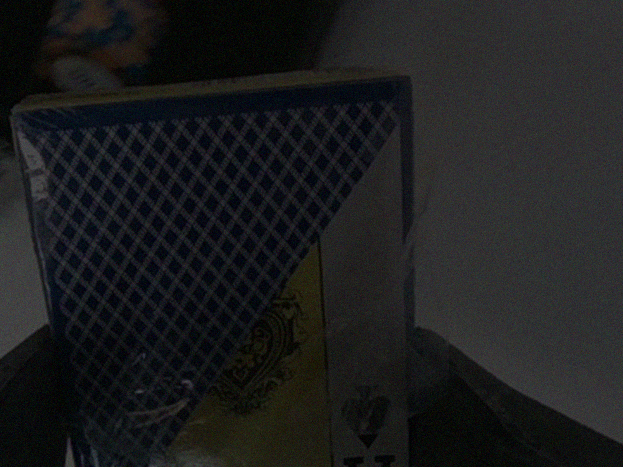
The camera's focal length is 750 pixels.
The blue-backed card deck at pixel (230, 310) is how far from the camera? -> 12 centimetres
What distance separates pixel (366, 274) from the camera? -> 13 centimetres
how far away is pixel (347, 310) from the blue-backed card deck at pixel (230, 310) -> 2 centimetres
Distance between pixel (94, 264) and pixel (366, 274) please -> 5 centimetres
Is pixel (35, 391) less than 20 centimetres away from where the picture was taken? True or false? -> true
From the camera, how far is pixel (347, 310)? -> 13 centimetres
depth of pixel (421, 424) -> 13 centimetres
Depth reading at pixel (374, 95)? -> 12 centimetres
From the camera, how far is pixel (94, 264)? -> 12 centimetres
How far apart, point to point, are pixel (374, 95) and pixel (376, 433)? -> 6 centimetres
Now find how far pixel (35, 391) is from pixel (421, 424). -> 7 centimetres
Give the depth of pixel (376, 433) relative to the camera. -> 13 centimetres
